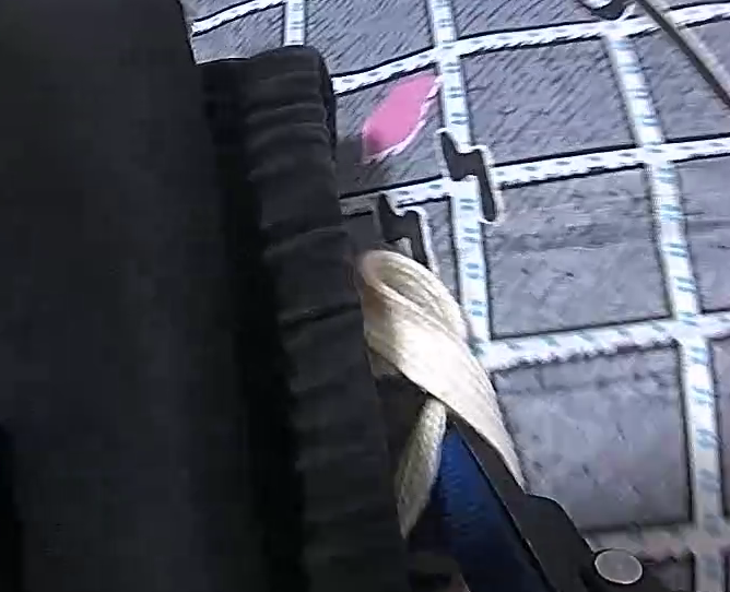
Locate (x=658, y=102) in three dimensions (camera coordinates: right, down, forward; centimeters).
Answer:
(7.0, -4.2, 14.2)

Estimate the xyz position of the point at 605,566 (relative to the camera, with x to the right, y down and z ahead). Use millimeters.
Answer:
(32, 34, 78)

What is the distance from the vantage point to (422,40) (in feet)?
0.551

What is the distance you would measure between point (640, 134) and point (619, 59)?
2.2 cm

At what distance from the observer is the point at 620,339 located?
0.125 m

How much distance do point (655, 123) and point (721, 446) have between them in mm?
71

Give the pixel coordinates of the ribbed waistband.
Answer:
[317,295]

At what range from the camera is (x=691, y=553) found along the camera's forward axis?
4.13 inches

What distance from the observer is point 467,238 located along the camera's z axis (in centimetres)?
14.3

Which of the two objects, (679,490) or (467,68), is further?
(467,68)

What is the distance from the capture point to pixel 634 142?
140mm

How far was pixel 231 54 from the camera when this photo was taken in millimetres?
187

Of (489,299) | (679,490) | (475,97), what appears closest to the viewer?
(679,490)

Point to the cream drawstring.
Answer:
[426, 360]

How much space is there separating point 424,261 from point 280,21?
0.092m

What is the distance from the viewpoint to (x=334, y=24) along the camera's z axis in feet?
0.589

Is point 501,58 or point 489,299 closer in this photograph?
point 489,299

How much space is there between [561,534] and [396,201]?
0.287ft

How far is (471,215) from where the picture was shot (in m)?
0.145
